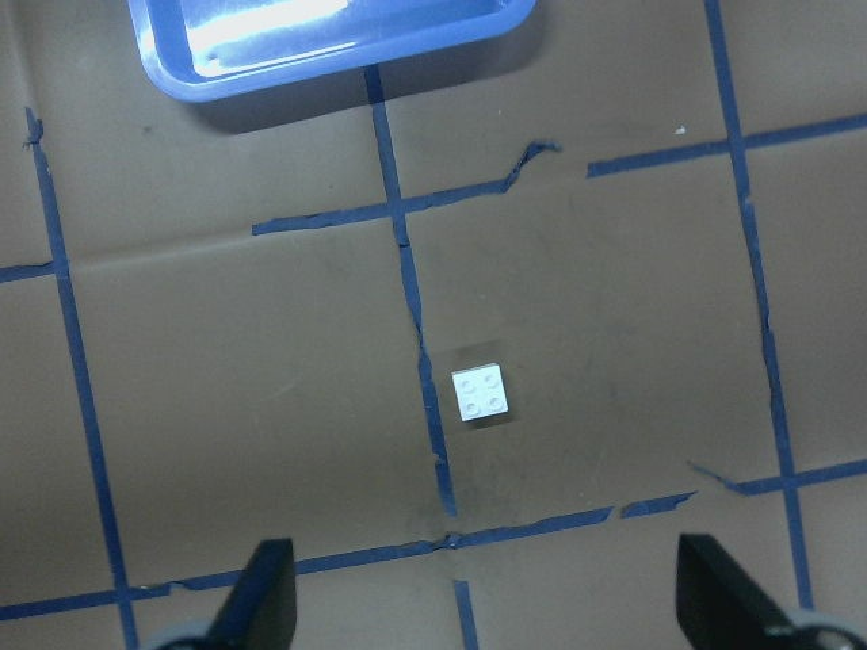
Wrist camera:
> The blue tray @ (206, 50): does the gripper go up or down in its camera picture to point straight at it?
up
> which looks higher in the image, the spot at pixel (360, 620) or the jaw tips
the jaw tips
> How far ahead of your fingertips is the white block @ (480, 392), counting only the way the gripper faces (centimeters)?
25.8 cm
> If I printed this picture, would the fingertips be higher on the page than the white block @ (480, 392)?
no
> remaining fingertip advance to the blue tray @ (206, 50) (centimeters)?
30.1 cm
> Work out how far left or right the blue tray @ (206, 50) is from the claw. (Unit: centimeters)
17.2 cm left
